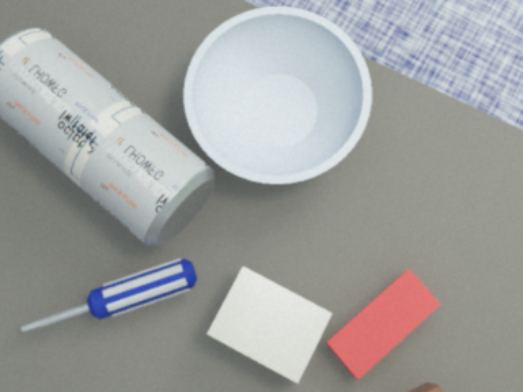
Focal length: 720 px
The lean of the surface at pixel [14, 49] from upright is 79°.
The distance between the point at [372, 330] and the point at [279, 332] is 5.1 centimetres.
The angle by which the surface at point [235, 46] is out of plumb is 36°.
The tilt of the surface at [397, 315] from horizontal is 0°.
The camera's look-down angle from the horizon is 78°.
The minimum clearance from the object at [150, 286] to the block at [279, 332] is 2.1 centimetres.
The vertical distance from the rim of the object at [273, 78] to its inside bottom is 3.1 centimetres.
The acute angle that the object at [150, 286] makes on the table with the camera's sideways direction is 18°.
